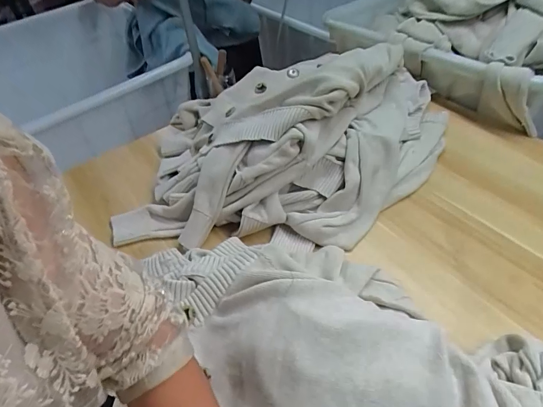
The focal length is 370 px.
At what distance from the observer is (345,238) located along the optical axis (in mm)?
675

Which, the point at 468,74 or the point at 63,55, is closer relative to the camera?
the point at 468,74

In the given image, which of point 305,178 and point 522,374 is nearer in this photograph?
point 522,374

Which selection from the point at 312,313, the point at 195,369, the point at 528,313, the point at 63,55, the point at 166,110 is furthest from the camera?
the point at 63,55

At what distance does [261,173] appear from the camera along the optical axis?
67.0 cm

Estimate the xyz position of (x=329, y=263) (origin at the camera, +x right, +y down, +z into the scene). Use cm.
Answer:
(9.6, 10.0, 61.7)

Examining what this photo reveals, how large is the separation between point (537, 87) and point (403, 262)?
50.2 cm

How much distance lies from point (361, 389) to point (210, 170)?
45.9cm

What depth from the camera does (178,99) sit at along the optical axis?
1.231 meters

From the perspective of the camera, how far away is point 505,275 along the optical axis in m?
0.627

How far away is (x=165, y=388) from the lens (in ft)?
1.093

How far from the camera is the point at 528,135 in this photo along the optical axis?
2.862ft

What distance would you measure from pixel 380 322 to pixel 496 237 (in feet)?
1.365

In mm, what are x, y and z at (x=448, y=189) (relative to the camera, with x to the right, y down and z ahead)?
(367, -30, 763)

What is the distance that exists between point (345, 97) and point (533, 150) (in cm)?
44.3

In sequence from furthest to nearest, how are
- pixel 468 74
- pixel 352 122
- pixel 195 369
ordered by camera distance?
pixel 468 74
pixel 352 122
pixel 195 369

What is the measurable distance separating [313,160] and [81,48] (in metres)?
1.242

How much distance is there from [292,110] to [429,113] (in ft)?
1.400

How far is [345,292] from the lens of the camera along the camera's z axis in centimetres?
46.2

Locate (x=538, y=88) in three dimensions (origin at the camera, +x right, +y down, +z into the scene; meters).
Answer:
(0.576, -0.248, 0.793)

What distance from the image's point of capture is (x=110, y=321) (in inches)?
11.66

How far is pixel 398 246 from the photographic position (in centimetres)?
68.4

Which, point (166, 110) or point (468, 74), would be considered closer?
point (468, 74)
